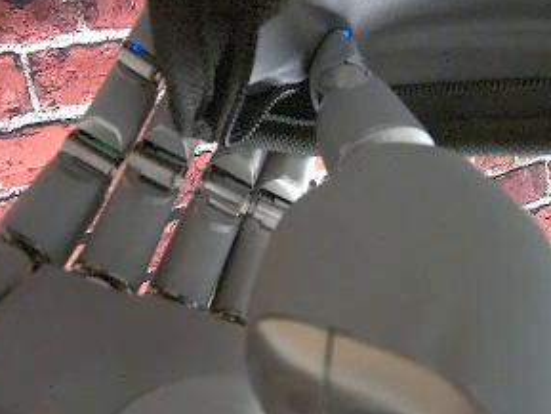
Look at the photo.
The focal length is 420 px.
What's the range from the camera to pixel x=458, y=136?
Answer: 15.1 cm.
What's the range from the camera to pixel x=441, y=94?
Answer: 15.1 cm.
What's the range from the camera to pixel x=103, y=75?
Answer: 46.1 cm.
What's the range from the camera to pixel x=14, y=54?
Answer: 40.9 cm.
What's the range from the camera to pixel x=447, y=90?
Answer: 15.1 cm.
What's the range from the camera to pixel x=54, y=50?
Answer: 42.8 cm.
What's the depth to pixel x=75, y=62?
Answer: 44.1 cm.
